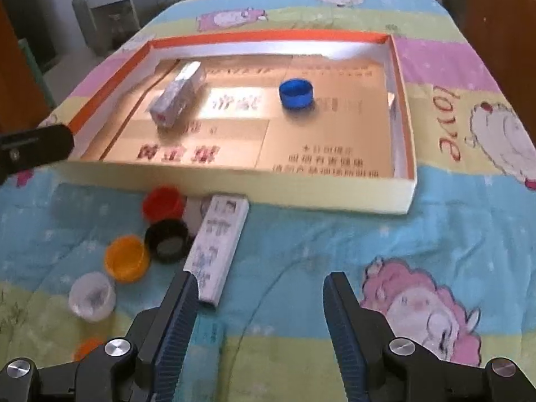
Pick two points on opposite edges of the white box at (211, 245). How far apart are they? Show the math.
Physical span ≈ 2.6 cm
Edge pixels: (194, 240), (234, 253)
Span in the image = √((234 − 194)² + (253 − 240)²) = 42 px
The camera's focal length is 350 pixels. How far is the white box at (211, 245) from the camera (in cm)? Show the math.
Depth = focal length × physical span / span in the image = 350 × 2.6 / 42 = 21.7 cm
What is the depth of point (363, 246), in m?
0.203
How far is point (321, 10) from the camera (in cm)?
49.5
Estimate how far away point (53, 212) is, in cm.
25.8
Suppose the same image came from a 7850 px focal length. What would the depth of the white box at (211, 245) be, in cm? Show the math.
Depth = focal length × physical span / span in the image = 7850 × 2.6 / 42 = 486.0 cm
